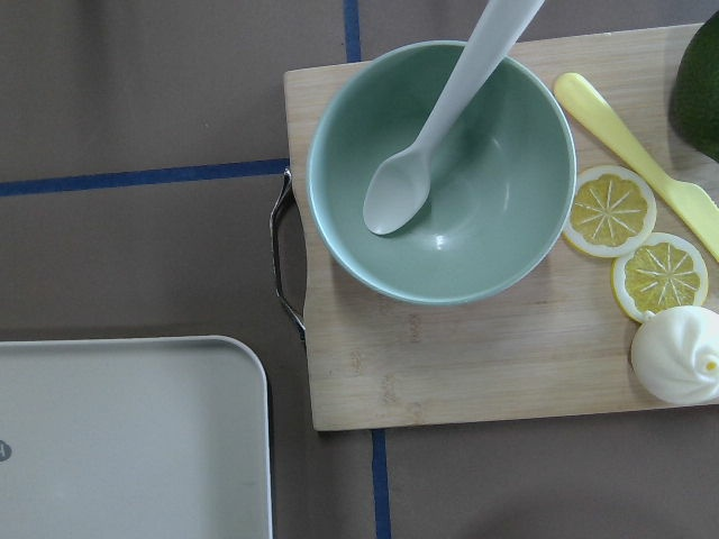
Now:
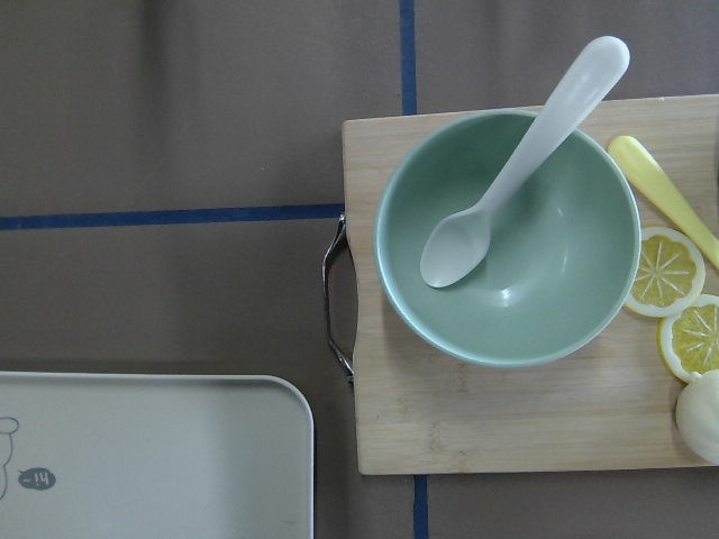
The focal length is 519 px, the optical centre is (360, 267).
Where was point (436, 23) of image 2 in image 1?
out of view
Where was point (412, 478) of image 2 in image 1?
[370, 433]
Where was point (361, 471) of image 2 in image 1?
[315, 427]
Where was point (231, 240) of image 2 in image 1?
[178, 201]
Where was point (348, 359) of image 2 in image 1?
[299, 316]
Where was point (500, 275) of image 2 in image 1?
[446, 218]
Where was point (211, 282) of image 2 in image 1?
[159, 244]
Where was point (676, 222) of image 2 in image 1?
[626, 160]
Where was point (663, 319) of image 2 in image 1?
[615, 259]
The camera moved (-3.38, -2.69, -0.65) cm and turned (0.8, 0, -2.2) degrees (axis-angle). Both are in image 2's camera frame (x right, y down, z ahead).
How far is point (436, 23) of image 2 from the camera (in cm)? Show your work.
Match in image 1: out of view, so can't triangulate
Depth ≈ 36.3 cm
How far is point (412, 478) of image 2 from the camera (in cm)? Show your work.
Match in image 1: (370, 433)
Lens distortion: small
Without the rotation = (370, 433) rotated by (-0.8, 0, 2.2) degrees = (363, 441)
Disparity in x = 363 - 412 = -49 px
Pixels from centre = 363 - 360 = 3 px
Depth = (focal length * move right - pixels from centre * move ahead) / disparity = (519 * (-3.38) - 3 * (-0.65)) / (-49) = (-1754.22 - (-1.95)) / (-49) = -1752.27 / (-49) = 35.8 cm
